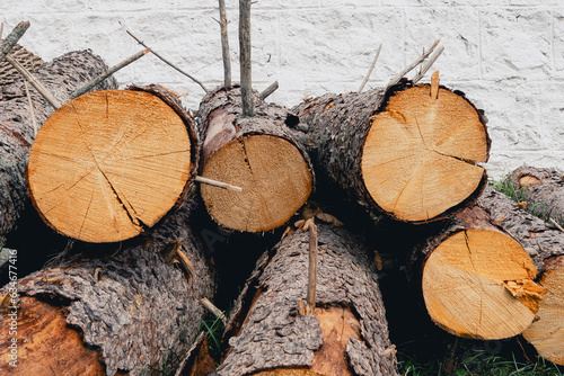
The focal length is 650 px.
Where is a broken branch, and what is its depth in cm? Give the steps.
Position in the image: (108, 73)
Opposite edges: (70, 97), (150, 48)
Span in the image = √((150 - 70)² + (97 - 48)²) = 94 px
Actual span ≈ 20.1 cm
Depth = focal length · actual span / span in the image = 650 · 20.1 / 94 = 139.0 cm
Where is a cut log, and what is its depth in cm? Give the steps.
Position in the image: (401, 148)
Opposite edges: (292, 109), (484, 170)
Span in the image = √((484 - 292)² + (170 - 109)²) = 201 px
Actual span ≈ 41.6 cm
Depth = focal length · actual span / span in the image = 650 · 41.6 / 201 = 134.5 cm
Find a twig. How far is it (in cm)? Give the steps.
Position in the image: (311, 269)
Opposite edges: (310, 314), (313, 218)
Span in the image = √((313 - 310)² + (314 - 218)²) = 96 px
Actual span ≈ 16.8 cm
Depth = focal length · actual span / span in the image = 650 · 16.8 / 96 = 113.8 cm
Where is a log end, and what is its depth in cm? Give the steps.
Position in the image: (109, 164)
Opposite edges: (36, 207), (183, 123)
Span in the image = √((183 - 36)² + (207 - 123)²) = 169 px
Actual span ≈ 32.1 cm
Depth = focal length · actual span / span in the image = 650 · 32.1 / 169 = 123.5 cm
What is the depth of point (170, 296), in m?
1.368
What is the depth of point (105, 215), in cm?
124.0
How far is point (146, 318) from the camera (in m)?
1.276
